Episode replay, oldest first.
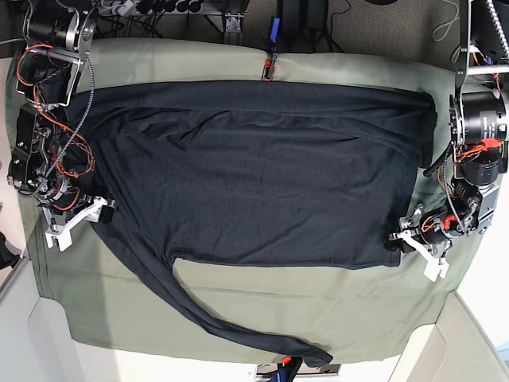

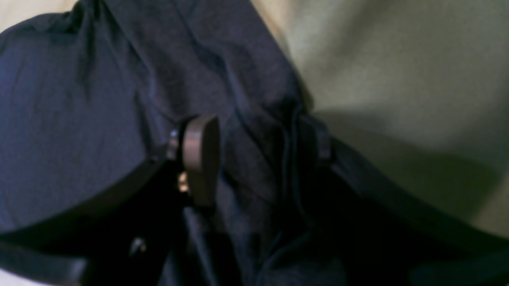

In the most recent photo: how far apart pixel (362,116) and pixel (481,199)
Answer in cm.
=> Roughly 6.2 centimeters
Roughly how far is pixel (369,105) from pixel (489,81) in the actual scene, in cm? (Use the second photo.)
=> Roughly 4.9 centimeters
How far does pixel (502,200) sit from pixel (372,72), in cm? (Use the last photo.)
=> Roughly 7.9 centimeters
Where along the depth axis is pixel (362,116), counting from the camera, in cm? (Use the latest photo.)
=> Roughly 10.7 centimeters
